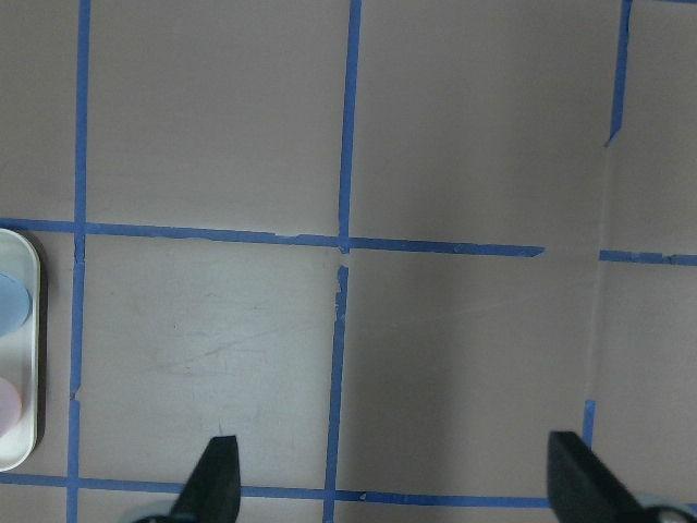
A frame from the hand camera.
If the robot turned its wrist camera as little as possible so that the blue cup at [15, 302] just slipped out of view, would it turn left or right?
right
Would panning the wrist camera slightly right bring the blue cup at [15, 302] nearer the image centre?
no
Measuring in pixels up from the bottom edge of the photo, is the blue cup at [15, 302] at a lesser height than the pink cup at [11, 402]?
no
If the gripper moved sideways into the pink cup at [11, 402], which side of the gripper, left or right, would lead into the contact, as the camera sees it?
left
